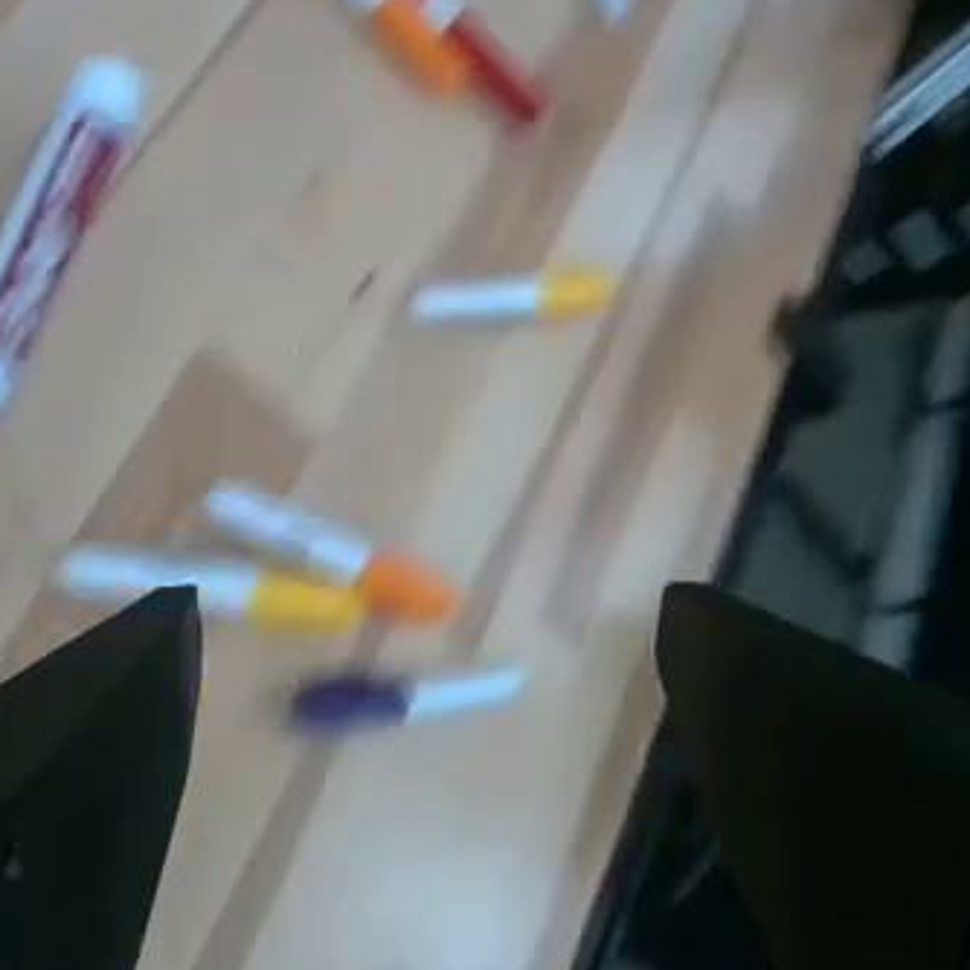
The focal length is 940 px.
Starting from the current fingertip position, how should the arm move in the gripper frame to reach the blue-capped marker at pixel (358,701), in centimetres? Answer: left: 1 cm / down: 10 cm / forward: 14 cm
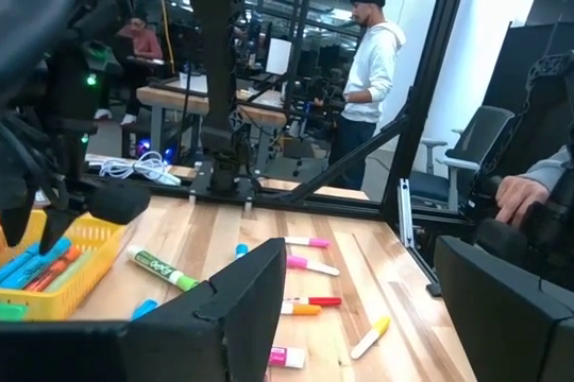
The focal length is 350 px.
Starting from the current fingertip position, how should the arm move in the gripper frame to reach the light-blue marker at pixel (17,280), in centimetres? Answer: left: 33 cm / down: 14 cm / forward: 19 cm
